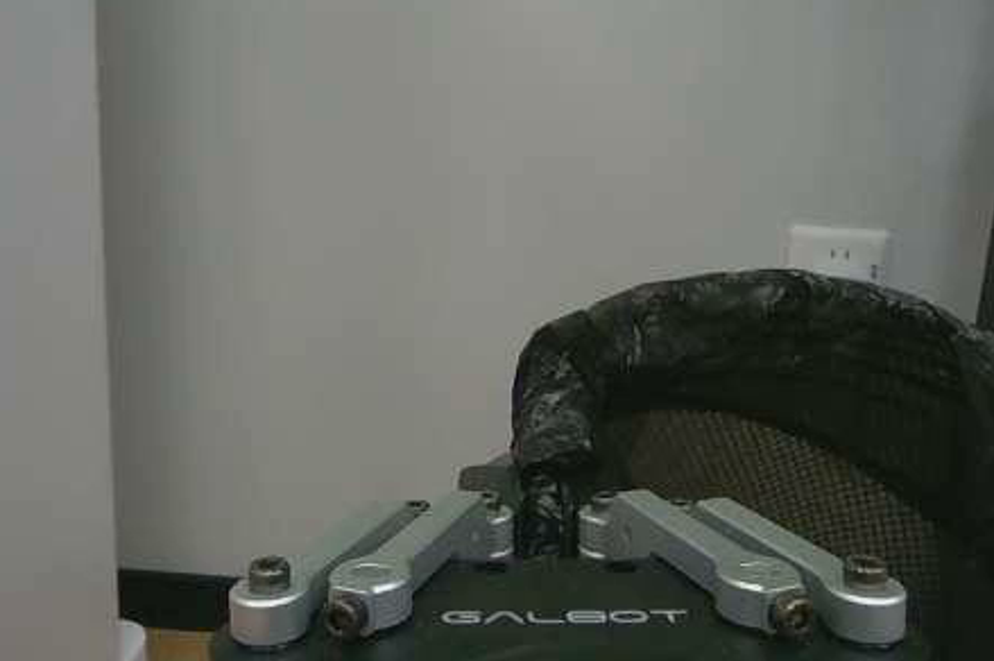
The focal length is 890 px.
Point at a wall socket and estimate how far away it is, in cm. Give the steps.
Location: (832, 252)
Edges: (788, 250), (885, 257)
Size in pixels = sqrt((885 - 788)**2 + (257 - 250)**2) = 97 px
Actual size ~ 8.1 cm
Distance = focal length * actual size / size in pixels = 890 * 8.1 / 97 = 74.3 cm
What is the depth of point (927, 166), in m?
0.748
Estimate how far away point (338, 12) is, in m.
0.743
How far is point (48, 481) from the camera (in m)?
0.533
